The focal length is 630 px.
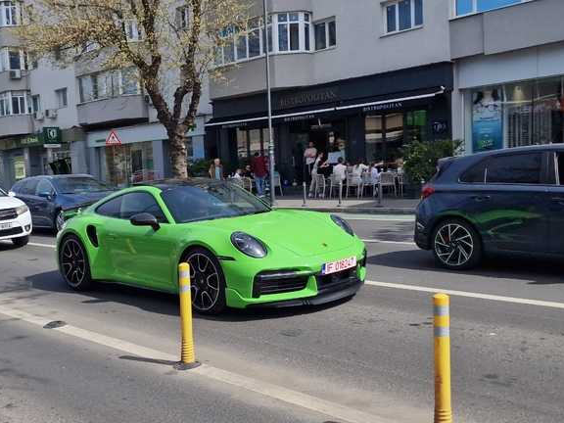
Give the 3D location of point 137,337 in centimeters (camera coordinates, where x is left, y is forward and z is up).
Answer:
(143, 626, -125)

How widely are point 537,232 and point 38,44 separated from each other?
17677mm

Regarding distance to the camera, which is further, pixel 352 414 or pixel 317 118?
pixel 317 118

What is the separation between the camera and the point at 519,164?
8217 millimetres

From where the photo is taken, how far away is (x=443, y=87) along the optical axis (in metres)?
20.6

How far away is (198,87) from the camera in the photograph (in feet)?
70.6

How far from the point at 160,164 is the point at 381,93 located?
1418 centimetres

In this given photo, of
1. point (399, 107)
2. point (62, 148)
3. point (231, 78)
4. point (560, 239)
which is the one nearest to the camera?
point (560, 239)

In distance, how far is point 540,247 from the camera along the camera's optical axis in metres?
7.81

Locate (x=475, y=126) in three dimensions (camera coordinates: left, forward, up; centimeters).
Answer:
(-627, 2056, 275)

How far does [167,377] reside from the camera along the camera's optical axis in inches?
199

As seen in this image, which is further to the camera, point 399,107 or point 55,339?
point 399,107

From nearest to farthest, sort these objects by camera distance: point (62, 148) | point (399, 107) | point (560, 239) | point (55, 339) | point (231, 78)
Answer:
point (55, 339) → point (560, 239) → point (399, 107) → point (231, 78) → point (62, 148)

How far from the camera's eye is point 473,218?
27.4 ft

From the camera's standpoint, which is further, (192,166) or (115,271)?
(192,166)

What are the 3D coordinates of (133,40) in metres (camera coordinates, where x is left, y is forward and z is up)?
(5.69, 24.18, 6.55)

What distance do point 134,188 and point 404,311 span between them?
3720mm

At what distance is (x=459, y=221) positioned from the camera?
8.56m

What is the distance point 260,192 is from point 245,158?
4.71 metres

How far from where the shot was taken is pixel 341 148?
24.9 meters

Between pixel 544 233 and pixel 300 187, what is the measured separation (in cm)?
1887

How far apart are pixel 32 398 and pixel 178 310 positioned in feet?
8.23

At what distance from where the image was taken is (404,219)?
15.9 metres
